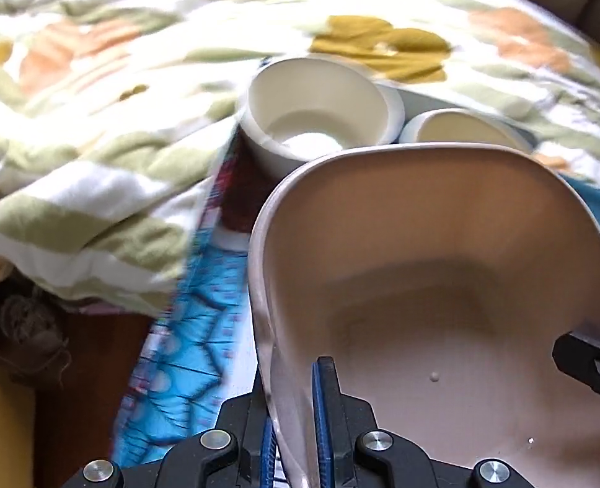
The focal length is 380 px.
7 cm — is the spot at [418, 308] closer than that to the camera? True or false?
False
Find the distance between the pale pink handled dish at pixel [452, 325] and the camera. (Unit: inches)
5.9 in
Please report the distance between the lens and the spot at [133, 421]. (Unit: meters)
0.203 m
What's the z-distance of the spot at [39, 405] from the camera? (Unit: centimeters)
85.3 cm
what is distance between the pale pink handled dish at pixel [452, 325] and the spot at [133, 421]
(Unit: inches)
7.6 in
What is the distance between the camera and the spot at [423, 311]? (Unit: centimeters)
15.2 cm
